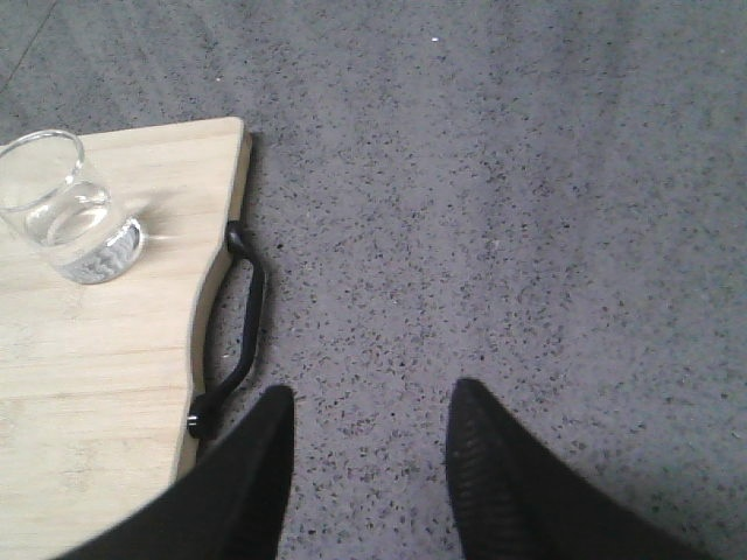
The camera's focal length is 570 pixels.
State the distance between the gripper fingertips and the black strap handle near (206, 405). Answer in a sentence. The fingertips are 13.9 centimetres from the black strap handle near (206, 405).
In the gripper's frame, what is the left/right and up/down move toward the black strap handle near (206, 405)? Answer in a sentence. Aligning the claw with the black strap handle near (206, 405) in the gripper's own frame takes 7.0 centimetres to the left and 6.4 centimetres down.
